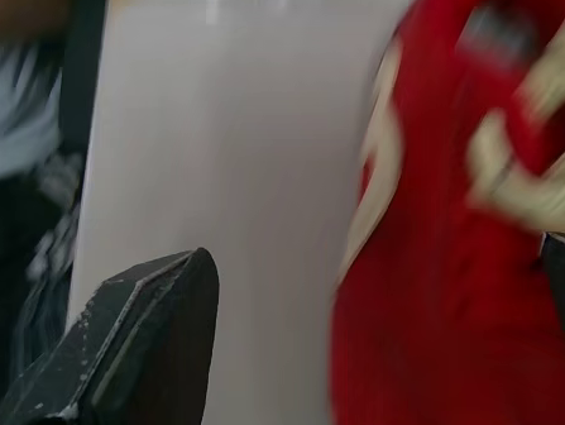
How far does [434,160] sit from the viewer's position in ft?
0.342

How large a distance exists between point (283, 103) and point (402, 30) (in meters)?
0.037

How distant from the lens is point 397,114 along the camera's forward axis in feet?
0.370

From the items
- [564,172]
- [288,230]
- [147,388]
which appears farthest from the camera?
[288,230]

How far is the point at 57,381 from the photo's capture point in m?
0.059

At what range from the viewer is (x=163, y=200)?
136 mm

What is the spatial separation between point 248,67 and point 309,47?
1.8cm

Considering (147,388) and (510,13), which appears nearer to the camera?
(147,388)

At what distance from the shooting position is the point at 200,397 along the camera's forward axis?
0.081 meters

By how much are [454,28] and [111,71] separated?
100 mm

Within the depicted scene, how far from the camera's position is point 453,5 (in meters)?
0.111

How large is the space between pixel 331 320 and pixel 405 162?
40 millimetres

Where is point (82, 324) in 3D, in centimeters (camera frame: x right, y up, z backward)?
(-2.5, -1.4, -6.7)

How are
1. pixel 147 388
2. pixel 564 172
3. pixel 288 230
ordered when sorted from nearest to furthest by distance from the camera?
pixel 147 388 → pixel 564 172 → pixel 288 230

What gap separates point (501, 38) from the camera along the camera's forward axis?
0.117 metres

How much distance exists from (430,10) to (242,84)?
0.054 metres

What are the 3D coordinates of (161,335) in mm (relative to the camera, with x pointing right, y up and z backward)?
(-15, -16, -66)

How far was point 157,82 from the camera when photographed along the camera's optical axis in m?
0.149

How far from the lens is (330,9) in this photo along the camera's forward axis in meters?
0.144

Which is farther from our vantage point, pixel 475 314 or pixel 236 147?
pixel 236 147

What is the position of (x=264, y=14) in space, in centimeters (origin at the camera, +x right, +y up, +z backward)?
(-0.5, 5.6, -14.5)
